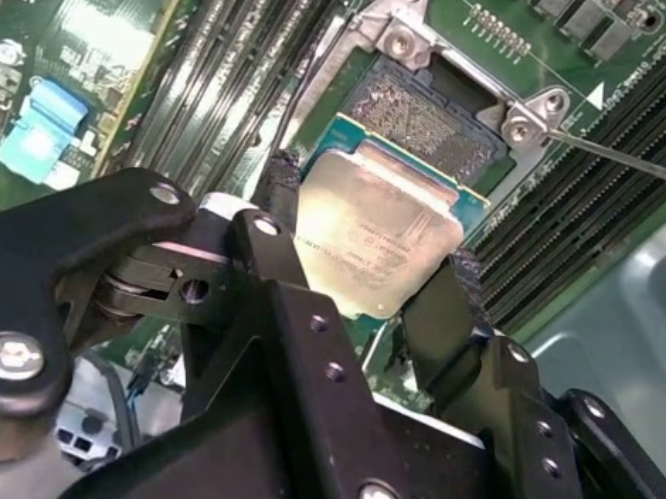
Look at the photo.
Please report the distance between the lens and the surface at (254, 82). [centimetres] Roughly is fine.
18 centimetres
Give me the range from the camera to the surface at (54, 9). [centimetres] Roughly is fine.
17 centimetres
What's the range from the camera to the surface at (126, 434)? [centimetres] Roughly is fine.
21 centimetres
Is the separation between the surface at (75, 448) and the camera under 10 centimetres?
no
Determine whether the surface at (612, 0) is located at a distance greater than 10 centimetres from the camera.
yes
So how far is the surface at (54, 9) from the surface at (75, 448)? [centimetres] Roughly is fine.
20 centimetres
